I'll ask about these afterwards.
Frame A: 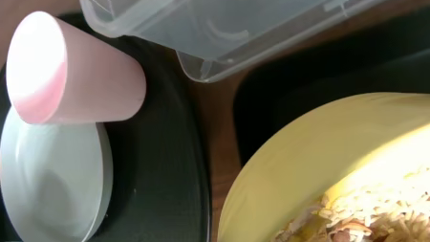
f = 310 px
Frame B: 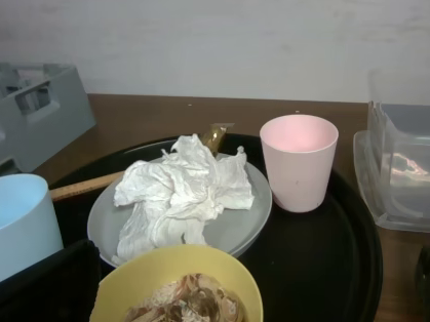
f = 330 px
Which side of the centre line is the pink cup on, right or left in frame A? left
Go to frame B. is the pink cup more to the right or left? right
